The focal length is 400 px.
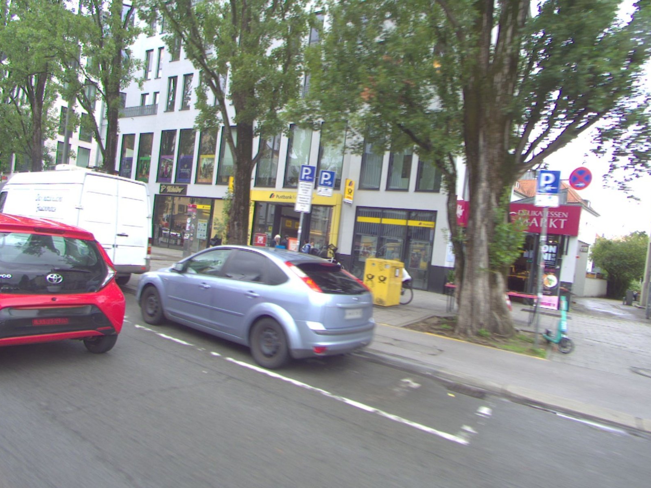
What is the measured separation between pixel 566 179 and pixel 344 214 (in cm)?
1385

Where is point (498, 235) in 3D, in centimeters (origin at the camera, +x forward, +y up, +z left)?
(864, 17, -374)

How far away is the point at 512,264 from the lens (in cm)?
898

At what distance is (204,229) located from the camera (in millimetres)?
26068

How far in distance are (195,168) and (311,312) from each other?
23.6m

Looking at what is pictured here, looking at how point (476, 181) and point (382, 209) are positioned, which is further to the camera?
point (382, 209)

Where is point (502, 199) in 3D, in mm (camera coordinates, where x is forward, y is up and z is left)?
(8592, 911, -3805)

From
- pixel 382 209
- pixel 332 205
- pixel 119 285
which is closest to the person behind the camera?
pixel 119 285

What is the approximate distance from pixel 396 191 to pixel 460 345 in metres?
12.4

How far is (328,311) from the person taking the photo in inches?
191

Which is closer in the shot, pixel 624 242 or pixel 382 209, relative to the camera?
pixel 382 209

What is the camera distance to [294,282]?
16.4 ft

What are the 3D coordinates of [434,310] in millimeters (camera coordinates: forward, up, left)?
(11735, -1898, -3226)

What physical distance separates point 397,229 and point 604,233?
30.2 m

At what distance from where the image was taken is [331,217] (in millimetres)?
23419

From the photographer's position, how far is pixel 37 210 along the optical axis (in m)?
9.17

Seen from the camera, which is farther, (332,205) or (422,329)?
(332,205)

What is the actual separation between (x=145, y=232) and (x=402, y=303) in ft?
24.7

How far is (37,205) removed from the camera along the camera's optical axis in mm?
9242

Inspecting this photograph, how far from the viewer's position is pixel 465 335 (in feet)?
27.9

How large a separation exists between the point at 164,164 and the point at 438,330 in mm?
24639

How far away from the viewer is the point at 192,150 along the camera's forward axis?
102 ft

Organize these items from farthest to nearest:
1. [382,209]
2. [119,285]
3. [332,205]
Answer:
[332,205]
[382,209]
[119,285]
